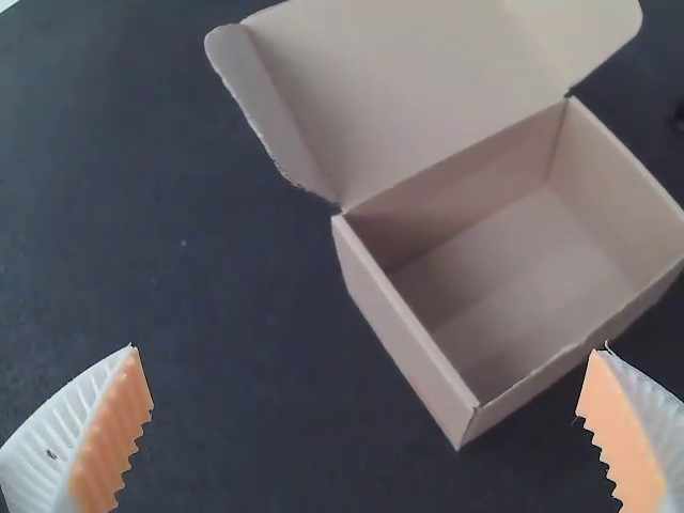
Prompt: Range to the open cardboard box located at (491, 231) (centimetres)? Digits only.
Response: 40.0

